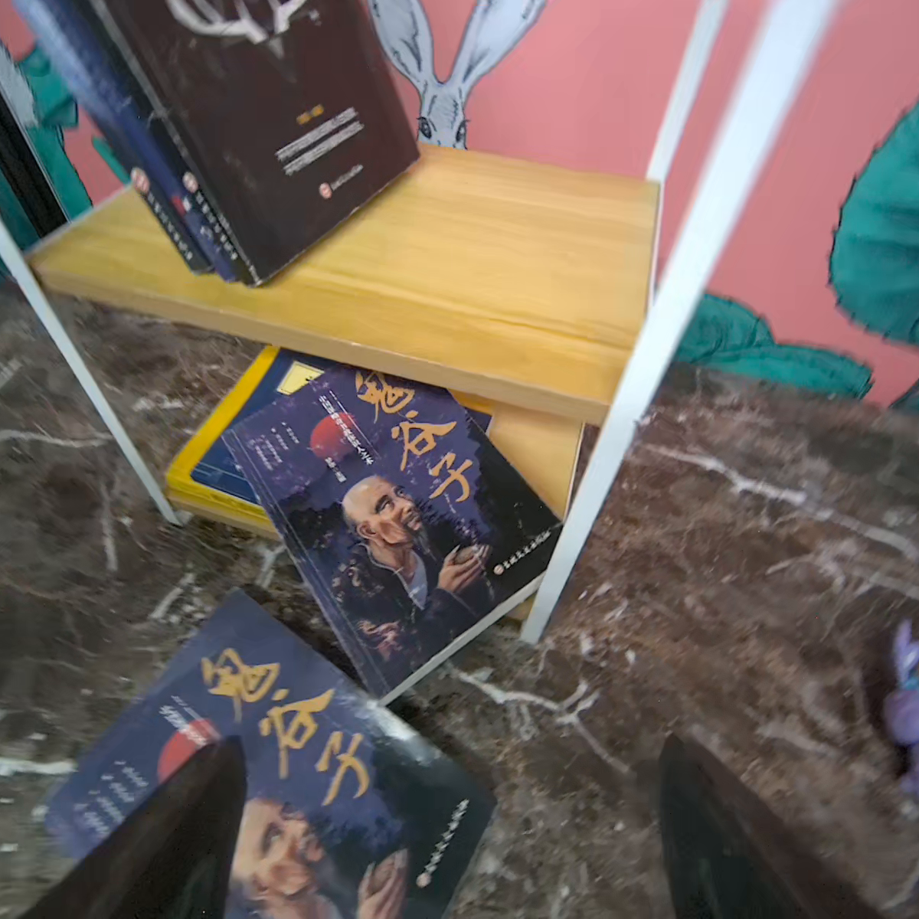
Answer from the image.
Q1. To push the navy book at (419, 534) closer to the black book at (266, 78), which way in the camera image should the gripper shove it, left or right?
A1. left

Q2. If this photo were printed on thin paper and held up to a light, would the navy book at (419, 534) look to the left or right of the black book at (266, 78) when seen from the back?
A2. left

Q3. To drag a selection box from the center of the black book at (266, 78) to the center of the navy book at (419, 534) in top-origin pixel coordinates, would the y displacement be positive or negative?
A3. positive

